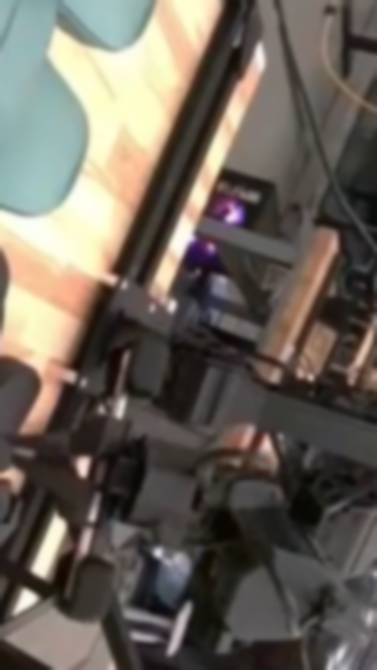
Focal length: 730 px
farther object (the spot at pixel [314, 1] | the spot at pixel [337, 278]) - The spot at pixel [314, 1].
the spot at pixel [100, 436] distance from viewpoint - 18.1 in.
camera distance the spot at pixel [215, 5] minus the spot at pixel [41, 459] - 12.0 in.
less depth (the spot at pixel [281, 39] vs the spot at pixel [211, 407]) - The spot at pixel [211, 407].
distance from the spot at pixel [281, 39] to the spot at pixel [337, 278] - 71.3 in.
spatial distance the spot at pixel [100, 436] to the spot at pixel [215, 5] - 20.1 in.
